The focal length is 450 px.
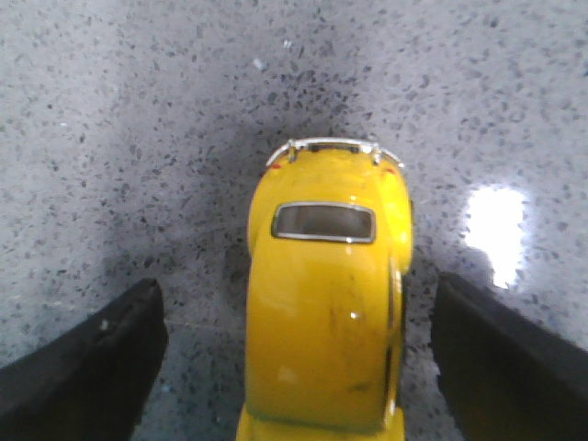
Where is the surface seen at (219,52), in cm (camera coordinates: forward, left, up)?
(14.5, 2.4, 4.7)

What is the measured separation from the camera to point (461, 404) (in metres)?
0.097

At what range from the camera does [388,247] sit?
0.100m

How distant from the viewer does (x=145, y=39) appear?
0.489 ft

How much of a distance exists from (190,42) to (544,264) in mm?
126

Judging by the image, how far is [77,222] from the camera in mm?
155

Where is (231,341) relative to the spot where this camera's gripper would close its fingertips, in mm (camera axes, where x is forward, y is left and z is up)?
(29, 20, -12)

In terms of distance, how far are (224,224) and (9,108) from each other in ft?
0.284

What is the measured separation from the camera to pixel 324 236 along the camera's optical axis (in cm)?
9.9

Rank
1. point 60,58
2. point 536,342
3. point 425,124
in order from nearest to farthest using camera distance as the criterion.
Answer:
point 536,342
point 425,124
point 60,58

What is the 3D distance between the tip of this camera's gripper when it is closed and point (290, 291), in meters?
0.022

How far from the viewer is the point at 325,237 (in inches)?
3.91

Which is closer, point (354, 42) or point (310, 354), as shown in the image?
point (310, 354)

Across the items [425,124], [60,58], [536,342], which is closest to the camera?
[536,342]

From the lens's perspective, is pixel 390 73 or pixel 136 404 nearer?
pixel 136 404

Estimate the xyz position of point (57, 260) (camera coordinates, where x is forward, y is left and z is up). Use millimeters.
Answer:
(156, 81, -20)

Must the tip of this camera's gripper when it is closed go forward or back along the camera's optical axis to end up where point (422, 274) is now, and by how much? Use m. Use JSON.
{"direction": "forward", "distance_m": 0.019}

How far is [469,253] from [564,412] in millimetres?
74

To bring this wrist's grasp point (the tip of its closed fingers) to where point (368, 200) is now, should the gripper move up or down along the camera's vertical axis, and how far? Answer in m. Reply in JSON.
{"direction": "up", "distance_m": 0.033}

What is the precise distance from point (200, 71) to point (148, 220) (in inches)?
2.02

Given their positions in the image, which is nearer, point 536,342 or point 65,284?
point 536,342

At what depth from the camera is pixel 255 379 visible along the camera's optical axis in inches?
4.02

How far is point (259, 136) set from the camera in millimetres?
143

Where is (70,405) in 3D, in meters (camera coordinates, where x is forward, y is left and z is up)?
(0.070, 0.034, -0.031)

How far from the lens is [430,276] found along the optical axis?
135mm

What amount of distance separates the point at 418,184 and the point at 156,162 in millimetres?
84

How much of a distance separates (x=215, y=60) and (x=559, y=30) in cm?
10.0
